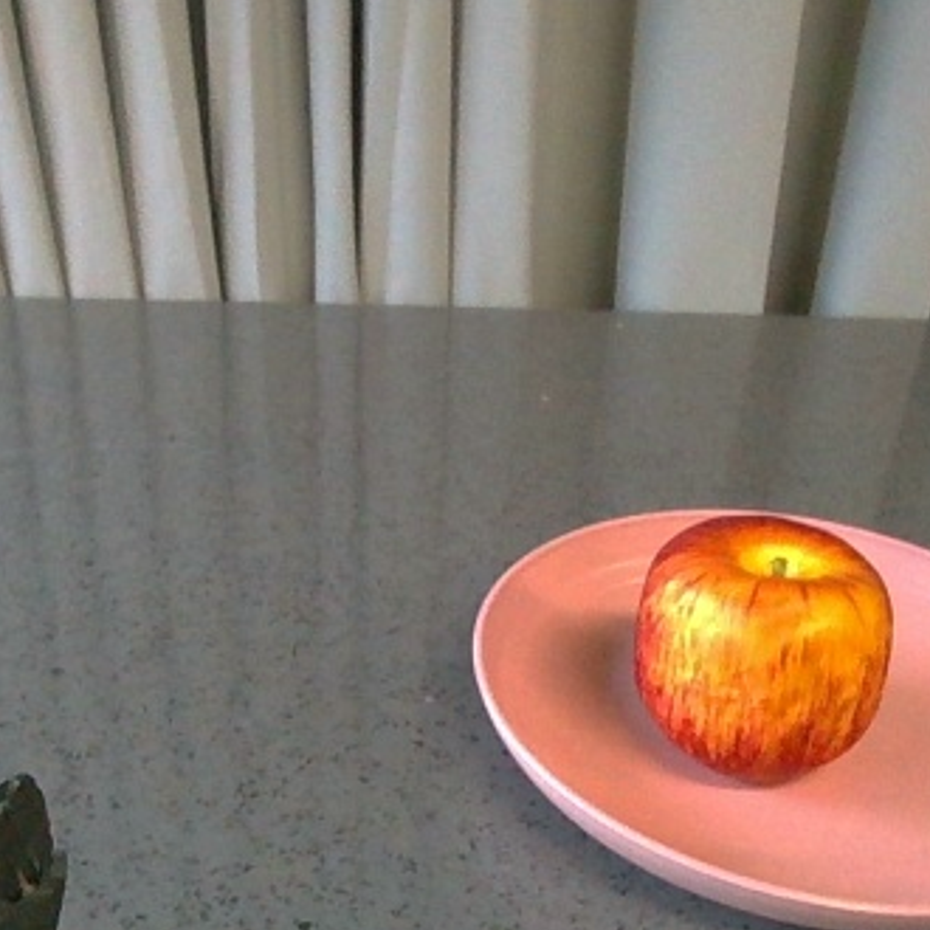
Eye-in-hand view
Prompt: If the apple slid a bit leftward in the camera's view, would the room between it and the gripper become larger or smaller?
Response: smaller

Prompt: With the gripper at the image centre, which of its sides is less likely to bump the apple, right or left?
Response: left

